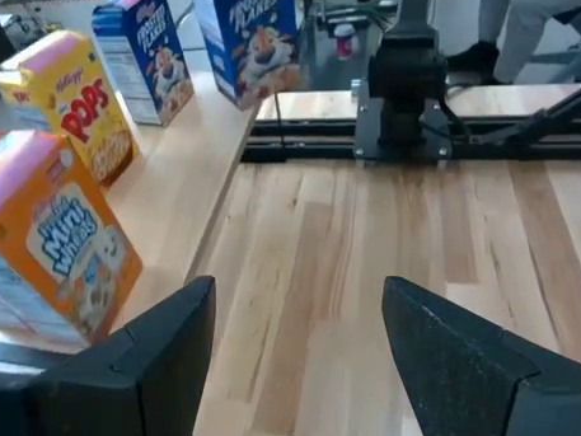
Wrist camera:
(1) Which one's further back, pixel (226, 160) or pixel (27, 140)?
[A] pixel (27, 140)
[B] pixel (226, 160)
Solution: B
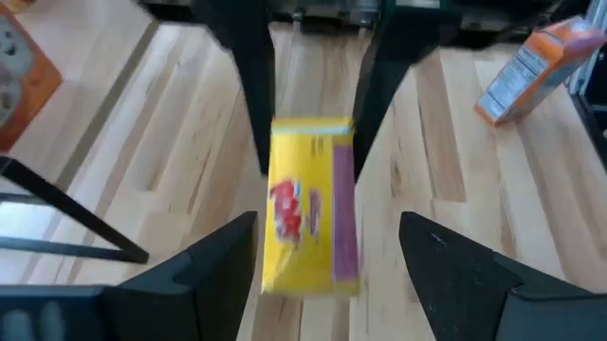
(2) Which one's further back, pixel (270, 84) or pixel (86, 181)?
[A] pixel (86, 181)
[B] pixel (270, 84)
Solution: A
